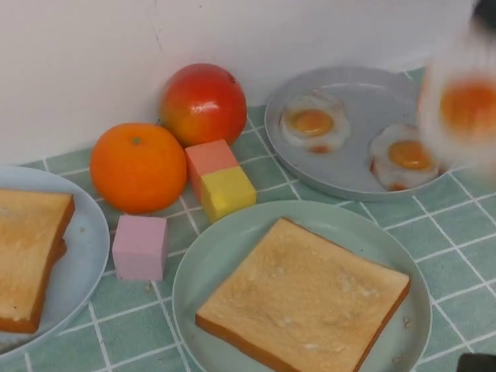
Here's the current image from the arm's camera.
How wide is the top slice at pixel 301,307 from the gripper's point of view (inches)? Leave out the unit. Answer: 4.2
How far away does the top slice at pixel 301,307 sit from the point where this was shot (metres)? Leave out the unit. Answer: 0.407
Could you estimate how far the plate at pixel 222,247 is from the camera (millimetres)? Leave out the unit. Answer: 478
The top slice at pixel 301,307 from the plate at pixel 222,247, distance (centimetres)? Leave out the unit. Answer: 10.1
